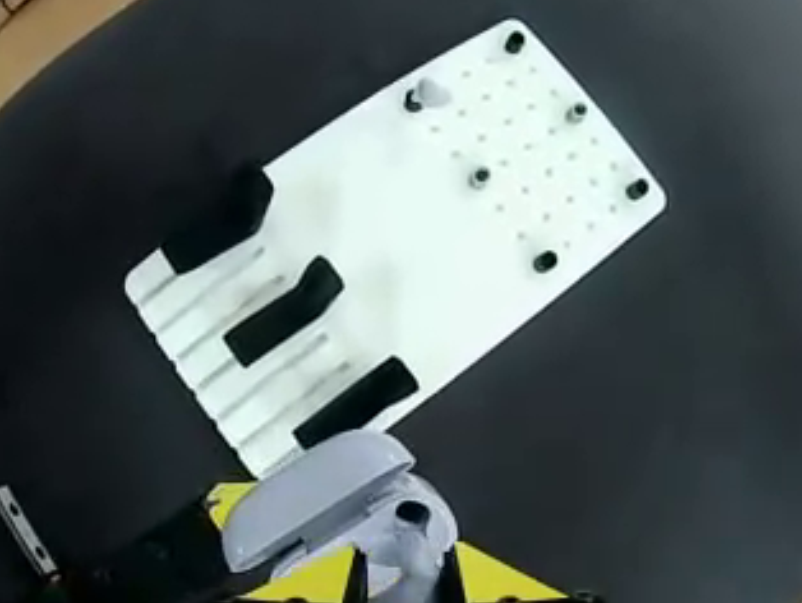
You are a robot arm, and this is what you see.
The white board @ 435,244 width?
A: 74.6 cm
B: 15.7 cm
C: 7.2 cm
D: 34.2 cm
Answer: B
